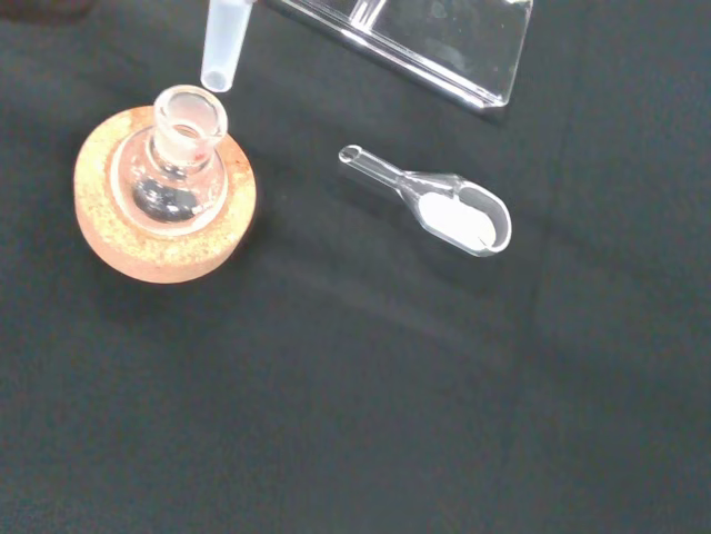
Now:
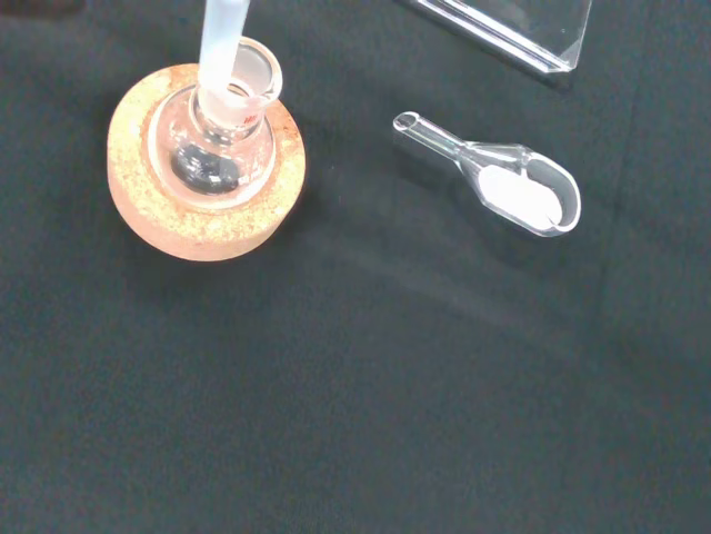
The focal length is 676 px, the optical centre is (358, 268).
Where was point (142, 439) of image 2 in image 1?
[108, 446]
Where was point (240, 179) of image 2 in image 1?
[194, 209]
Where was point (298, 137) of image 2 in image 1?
[249, 170]
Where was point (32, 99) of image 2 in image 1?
[7, 139]
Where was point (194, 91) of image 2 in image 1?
[152, 131]
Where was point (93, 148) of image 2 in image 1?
[63, 183]
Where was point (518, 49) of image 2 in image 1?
[454, 87]
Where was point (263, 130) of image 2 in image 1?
[215, 165]
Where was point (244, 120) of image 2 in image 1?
[195, 158]
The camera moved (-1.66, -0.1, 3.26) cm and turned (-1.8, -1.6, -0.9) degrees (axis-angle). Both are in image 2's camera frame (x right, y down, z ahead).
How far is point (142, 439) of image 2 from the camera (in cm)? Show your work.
In image 1: (108, 446)
Lens distortion: small
With the camera's turn undone = (108, 446) rotated by (1.8, 1.6, 0.9) degrees = (129, 418)
Parallax in y = 418 - 439 = -21 px
Pixels from centre = 418 - 268 = 150 px
Depth = (focal length * move down - pixels from centre * move ahead) / parallax = (676 * (-0.1) - 150 * 3.26) / (-21) = (-67.6 - 489) / (-21) = -556.6 / (-21) = 26.5 cm
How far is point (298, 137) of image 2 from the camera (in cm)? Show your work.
In image 1: (249, 170)
Lens distortion: small
With the camera's turn undone = (249, 170) rotated by (1.8, 1.6, 0.9) degrees = (270, 147)
Parallax in x = 270 - 298 = -28 px
Pixels from centre = 270 - 358 = -88 px
Depth = (focal length * move right - pixels from centre * move ahead) / parallax = (676 * (-1.66) - (-88) * 3.26) / (-28) = (-1122.16 - (-286.88)) / (-28) = -835.28 / (-28) = 29.8 cm
